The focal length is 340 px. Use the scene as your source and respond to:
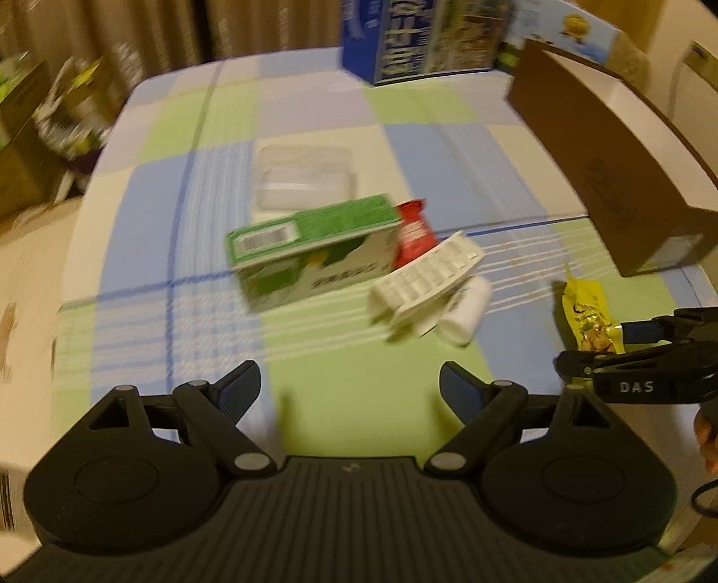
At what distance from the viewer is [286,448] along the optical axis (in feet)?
0.615

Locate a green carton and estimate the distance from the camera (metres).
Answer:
(313, 250), 0.207 metres

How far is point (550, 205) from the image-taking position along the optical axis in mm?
318

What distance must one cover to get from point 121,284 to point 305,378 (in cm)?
17.6

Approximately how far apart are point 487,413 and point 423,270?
140mm

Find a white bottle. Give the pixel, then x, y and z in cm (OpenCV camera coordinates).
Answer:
[464,314], at (7.5, 1.9, 21.4)

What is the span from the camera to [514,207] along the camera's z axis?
0.309 meters

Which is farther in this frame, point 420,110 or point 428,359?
point 420,110

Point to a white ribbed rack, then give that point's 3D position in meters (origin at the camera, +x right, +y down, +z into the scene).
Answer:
(426,278), at (0.048, -0.004, 0.209)

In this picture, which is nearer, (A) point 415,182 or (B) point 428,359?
(B) point 428,359

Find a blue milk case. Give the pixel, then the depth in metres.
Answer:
[417, 40], 0.375 metres

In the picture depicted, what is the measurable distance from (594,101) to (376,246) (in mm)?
313

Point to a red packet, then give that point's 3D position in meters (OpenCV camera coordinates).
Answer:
(414, 231), at (0.049, -0.042, 0.254)

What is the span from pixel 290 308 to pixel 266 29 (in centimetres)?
139.6

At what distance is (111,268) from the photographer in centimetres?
24.2

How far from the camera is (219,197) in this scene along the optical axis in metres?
0.289

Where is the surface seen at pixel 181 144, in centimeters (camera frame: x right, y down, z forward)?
(-19.8, -16.6, 33.1)

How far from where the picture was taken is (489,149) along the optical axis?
14.10 inches

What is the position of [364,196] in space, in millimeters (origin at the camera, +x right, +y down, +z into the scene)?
(11, -82, 299)

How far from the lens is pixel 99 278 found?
0.237 metres

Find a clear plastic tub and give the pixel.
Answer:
(305,179)

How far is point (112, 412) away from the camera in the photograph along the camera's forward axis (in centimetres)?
7.2

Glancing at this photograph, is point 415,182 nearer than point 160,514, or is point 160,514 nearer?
point 160,514
